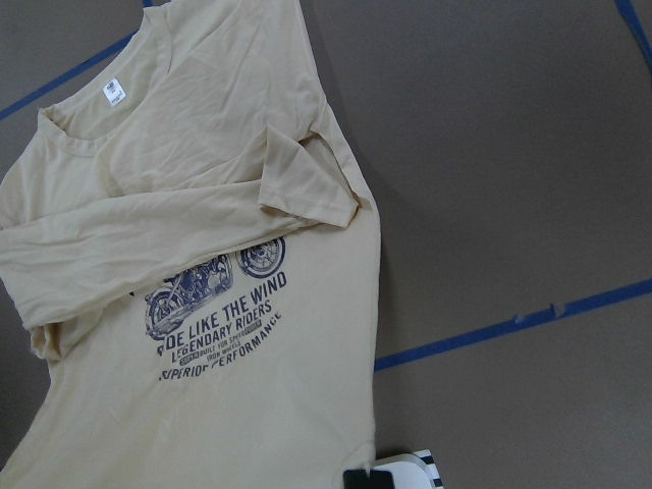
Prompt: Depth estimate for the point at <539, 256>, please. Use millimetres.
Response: 381 millimetres

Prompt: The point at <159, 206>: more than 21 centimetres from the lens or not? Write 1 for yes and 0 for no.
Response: 1

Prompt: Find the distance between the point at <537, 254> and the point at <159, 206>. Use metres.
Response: 0.358 metres

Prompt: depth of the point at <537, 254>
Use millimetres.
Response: 382 millimetres

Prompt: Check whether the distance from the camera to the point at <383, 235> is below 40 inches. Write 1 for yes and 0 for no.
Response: 1

